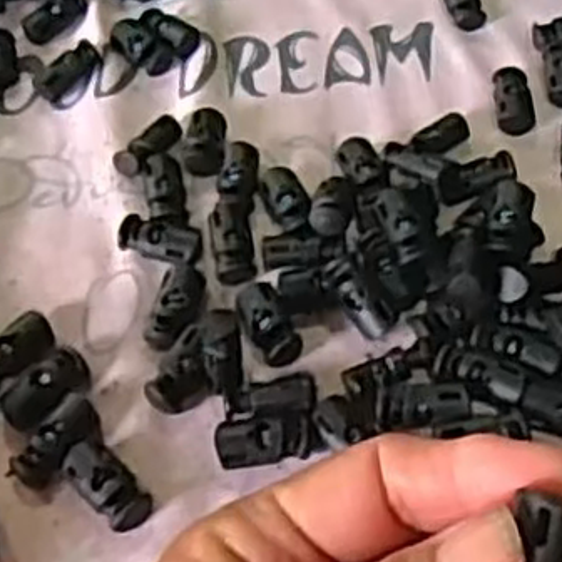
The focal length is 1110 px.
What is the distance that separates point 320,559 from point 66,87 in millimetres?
247

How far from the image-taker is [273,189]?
377mm

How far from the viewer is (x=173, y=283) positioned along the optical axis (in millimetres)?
360

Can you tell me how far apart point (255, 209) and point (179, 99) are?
67mm

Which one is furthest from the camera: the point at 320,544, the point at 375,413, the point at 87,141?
the point at 87,141

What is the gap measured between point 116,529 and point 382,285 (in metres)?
0.108

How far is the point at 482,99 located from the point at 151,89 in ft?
0.413

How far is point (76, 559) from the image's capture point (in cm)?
31.7

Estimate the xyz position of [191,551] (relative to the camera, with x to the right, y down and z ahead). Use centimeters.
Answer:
(-1.8, 5.5, 23.7)

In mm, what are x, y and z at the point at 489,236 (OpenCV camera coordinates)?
(66, -14, 346)

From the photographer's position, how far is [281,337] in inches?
13.59

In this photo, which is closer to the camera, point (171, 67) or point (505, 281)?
point (505, 281)

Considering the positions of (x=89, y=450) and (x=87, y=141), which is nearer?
(x=89, y=450)

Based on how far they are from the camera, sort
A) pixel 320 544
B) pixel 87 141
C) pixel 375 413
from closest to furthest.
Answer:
pixel 320 544 < pixel 375 413 < pixel 87 141

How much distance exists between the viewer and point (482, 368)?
1.077 feet

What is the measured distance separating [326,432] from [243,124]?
0.446 ft

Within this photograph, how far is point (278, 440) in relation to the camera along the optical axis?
1.060 ft

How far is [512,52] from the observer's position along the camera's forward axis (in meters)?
0.414

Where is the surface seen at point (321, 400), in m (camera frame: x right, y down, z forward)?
(0.012, 0.035, 0.331)

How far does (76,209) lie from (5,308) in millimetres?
44

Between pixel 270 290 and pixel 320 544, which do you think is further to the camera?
pixel 270 290

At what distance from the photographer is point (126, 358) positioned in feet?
1.160

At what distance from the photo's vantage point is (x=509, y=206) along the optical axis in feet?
1.148
